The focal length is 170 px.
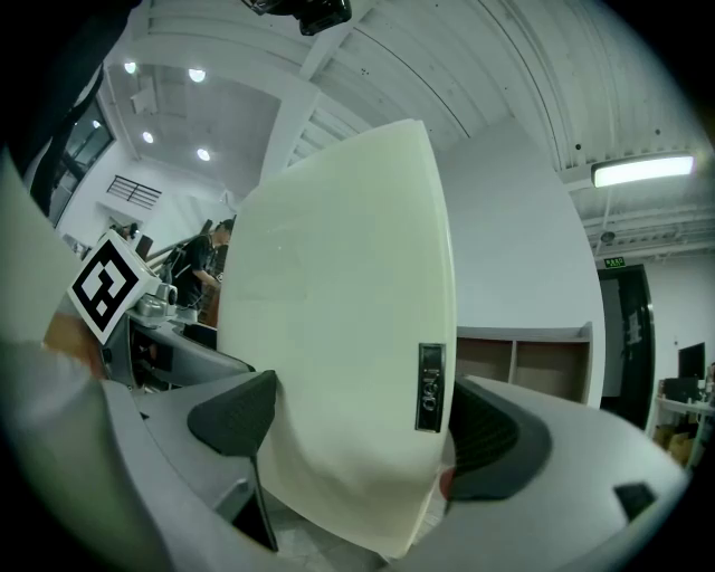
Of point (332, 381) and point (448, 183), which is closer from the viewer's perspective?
point (332, 381)

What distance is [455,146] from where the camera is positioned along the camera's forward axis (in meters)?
1.04

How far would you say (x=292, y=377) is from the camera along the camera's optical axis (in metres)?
0.11

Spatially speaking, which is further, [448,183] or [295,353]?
[448,183]

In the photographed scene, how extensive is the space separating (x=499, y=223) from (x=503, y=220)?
25 millimetres

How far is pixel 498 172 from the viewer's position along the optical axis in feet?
2.35

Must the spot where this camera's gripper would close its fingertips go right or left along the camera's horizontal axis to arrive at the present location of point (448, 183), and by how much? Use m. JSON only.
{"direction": "right", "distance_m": 0.651}

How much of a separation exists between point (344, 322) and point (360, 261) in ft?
0.12

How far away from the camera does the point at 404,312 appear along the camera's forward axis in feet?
0.28

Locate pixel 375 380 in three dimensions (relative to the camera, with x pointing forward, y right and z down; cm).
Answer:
(8.7, 1.0, 5.4)

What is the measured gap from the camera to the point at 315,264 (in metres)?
0.11

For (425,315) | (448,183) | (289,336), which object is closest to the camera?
(425,315)

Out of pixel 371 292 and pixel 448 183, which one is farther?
pixel 448 183

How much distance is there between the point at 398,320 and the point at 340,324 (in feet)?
0.12

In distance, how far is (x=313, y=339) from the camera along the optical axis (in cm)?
10.6

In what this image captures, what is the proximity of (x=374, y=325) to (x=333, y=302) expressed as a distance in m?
0.03

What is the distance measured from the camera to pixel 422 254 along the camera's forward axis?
0.282ft

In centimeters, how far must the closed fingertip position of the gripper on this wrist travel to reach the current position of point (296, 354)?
3.7

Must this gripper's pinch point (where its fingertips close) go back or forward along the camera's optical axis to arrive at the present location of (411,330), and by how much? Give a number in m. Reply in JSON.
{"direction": "back", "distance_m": 0.024}

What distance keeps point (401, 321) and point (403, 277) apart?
0.076ft

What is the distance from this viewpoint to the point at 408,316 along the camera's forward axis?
85 millimetres

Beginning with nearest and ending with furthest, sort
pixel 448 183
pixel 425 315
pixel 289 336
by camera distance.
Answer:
pixel 425 315 → pixel 289 336 → pixel 448 183

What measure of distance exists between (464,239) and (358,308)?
3.231 feet

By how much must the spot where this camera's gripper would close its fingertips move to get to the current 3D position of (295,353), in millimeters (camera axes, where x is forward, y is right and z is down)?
(3, -37, -4)

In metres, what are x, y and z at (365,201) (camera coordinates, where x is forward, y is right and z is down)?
(0.101, 0.005, -0.053)

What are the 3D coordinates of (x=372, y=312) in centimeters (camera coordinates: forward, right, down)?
(9.4, 0.8, 1.6)

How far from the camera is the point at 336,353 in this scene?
0.325 ft
